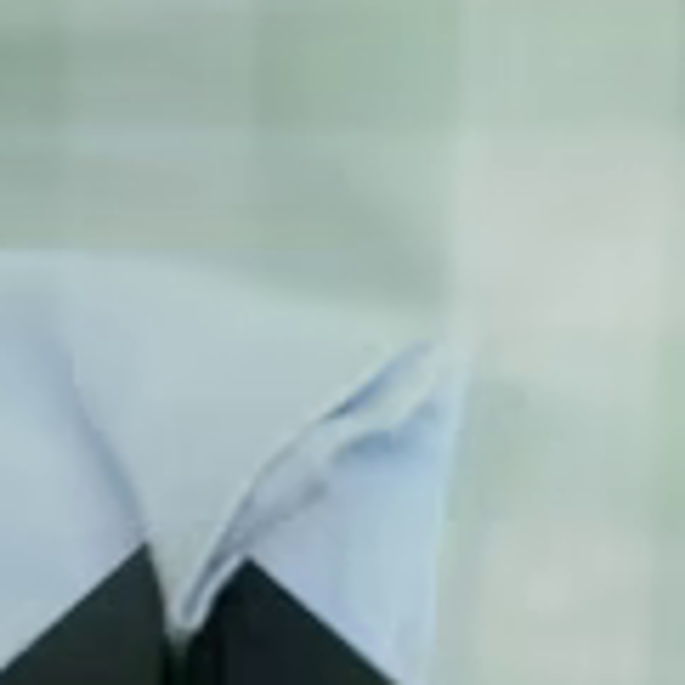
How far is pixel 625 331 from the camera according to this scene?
10.31 inches

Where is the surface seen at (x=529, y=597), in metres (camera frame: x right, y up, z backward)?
(0.037, -0.051, -0.267)

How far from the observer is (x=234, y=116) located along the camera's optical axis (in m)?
0.268

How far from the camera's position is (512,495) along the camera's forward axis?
267mm

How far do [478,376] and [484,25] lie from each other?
70 millimetres

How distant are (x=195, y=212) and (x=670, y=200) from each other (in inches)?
3.69

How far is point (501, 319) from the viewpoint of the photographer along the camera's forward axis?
266 mm

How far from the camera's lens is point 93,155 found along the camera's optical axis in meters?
0.272

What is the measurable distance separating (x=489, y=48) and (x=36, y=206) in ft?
0.327

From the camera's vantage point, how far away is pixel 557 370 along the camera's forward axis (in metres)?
0.265

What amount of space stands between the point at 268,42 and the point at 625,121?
7.2 centimetres

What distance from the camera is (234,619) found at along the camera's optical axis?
0.159 meters

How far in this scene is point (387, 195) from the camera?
265 millimetres

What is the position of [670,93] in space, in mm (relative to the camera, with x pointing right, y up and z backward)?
(62, 48, -260)

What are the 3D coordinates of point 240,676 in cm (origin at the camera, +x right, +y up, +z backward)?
(-1.1, -3.7, -14.6)

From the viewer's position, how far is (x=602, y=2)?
0.260 metres
